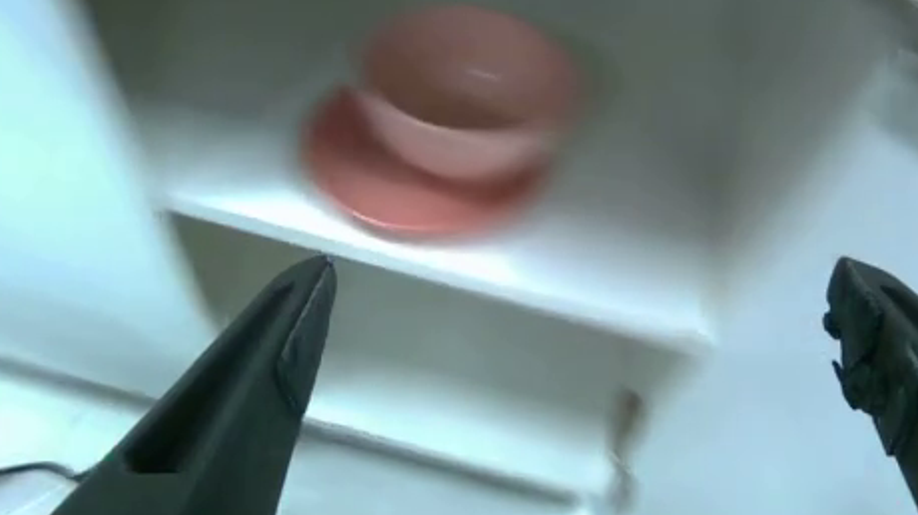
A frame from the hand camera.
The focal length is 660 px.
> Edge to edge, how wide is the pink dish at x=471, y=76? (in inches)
5.3 in
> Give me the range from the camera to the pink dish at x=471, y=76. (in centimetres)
46.8 cm
